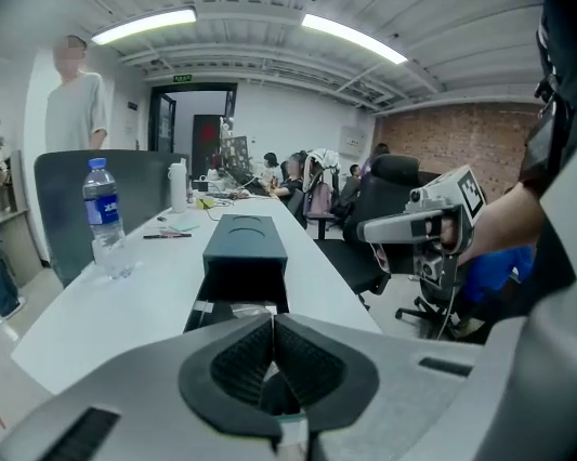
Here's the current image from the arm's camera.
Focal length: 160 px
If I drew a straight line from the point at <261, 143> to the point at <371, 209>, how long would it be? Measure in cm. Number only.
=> 316.2
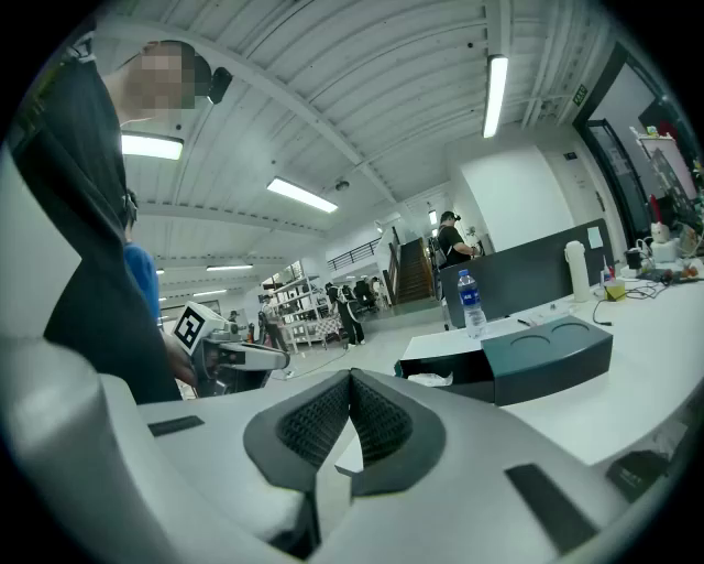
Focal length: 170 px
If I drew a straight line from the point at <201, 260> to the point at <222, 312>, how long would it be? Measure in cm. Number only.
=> 155.8
